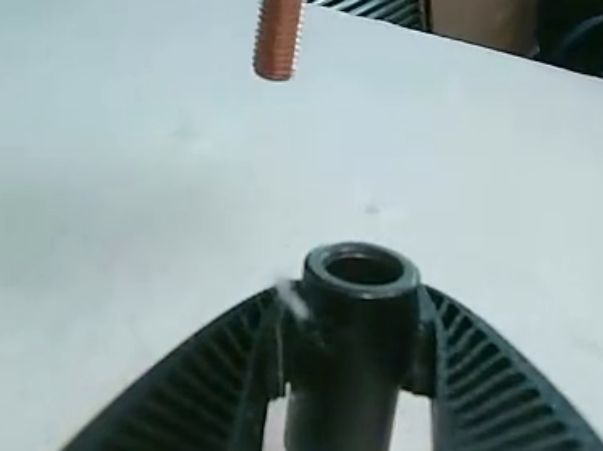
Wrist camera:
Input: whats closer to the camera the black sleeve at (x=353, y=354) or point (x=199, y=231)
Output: black sleeve at (x=353, y=354)
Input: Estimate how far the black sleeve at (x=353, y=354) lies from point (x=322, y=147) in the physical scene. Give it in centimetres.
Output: 28.6
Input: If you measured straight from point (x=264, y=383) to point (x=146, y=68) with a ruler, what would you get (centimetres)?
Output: 41.2
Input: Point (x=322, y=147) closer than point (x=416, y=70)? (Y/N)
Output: Y
